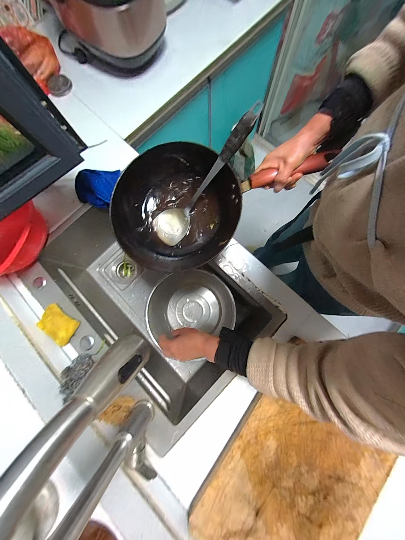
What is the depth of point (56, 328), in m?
0.464
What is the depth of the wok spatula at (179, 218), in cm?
40.7
